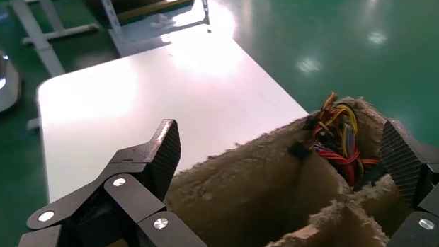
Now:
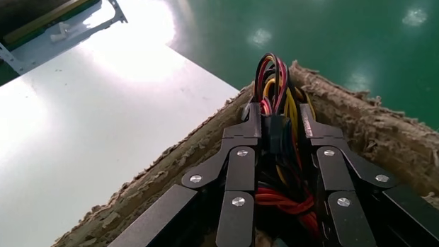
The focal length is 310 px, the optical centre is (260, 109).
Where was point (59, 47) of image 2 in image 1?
[155, 33]
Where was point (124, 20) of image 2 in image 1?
[208, 24]
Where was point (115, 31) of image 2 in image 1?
[215, 37]
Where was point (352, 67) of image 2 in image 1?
[390, 114]
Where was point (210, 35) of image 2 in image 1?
[271, 53]
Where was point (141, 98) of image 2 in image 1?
[229, 91]
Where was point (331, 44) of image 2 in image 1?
[376, 89]
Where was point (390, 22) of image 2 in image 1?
[435, 83]
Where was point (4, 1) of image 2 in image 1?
out of view
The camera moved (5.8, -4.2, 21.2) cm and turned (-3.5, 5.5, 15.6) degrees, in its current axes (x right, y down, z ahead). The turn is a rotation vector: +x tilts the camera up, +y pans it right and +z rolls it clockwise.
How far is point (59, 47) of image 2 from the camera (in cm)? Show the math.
In image 1: (155, 33)
Lens distortion: small
Corrected for the turn = (155, 33) rotated by (3.5, -5.5, -15.6) degrees = (99, 46)
Shift in x = 99 − 59 = 40 px
Pixels from centre = 99 − 260 = -161 px
Depth = (focal length × move right − pixels from centre × move ahead) ÷ shift = (310 × 5.8 − (-161) × 21.2) ÷ 40 = (1798 − (-3413.2)) ÷ 40 = 5211.2 ÷ 40 = 130.3 cm
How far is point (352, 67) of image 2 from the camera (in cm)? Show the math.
In image 1: (390, 114)
Lens distortion: small
Corrected for the turn = (390, 114) rotated by (3.5, -5.5, -15.6) degrees = (351, 65)
Shift in y = 65 − 67 = -2 px, too small to triangulate
Estimated depth ≈ 159.3 cm
